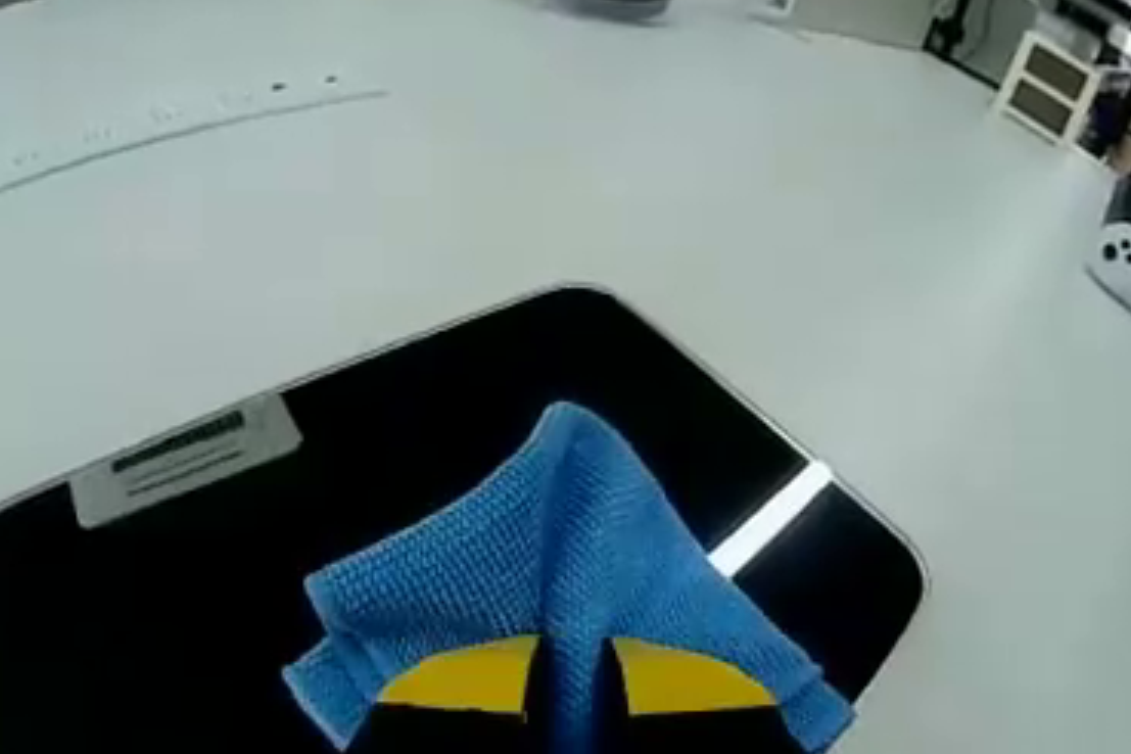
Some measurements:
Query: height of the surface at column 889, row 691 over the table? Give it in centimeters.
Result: 0.0
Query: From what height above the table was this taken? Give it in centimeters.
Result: 13.9
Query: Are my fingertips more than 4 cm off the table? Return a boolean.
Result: false
